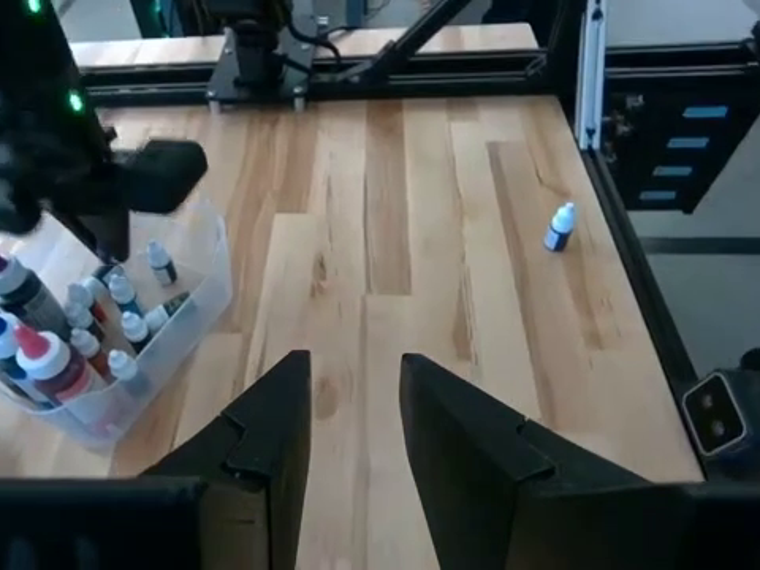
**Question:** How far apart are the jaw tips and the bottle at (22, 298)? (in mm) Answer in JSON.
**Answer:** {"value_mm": 347}

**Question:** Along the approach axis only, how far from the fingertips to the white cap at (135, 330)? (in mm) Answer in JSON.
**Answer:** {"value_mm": 275}

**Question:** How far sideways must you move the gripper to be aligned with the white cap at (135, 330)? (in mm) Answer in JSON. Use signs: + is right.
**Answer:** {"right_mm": -156}

